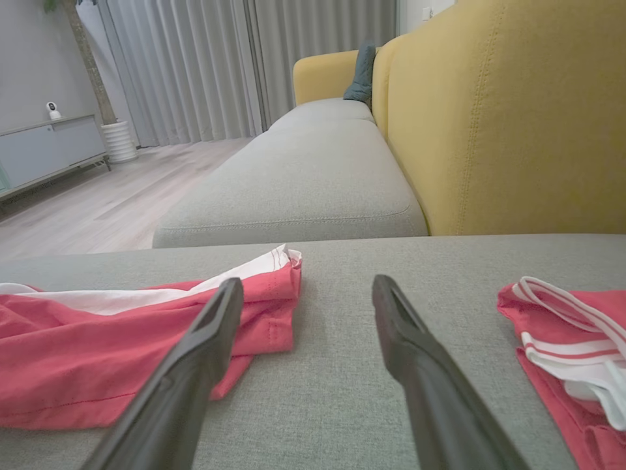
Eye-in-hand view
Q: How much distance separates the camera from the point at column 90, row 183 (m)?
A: around 2.576 metres
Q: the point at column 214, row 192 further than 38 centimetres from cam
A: yes
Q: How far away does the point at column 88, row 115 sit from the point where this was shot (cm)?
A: around 270.5 centimetres
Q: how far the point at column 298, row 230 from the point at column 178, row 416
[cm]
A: around 54.6 centimetres
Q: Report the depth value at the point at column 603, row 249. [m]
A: around 0.364 metres
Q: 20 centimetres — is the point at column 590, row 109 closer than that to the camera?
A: no
